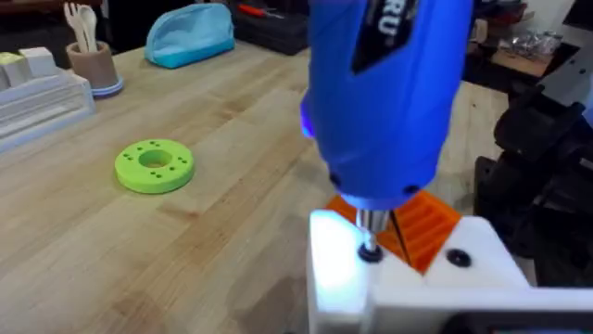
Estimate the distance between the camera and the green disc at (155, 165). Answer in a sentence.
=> Measured from the camera, the green disc at (155, 165) is 42.4 centimetres away.
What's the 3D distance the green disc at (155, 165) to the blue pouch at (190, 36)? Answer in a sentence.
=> In the real scene, the green disc at (155, 165) and the blue pouch at (190, 36) are separated by 36.7 centimetres, point to point.
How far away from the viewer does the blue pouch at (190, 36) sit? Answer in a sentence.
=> The blue pouch at (190, 36) has a depth from the camera of 67.8 centimetres.
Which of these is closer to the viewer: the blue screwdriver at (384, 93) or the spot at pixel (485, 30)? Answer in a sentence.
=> When the blue screwdriver at (384, 93) and the spot at pixel (485, 30) are compared by distance to the camera, the closer is the blue screwdriver at (384, 93).
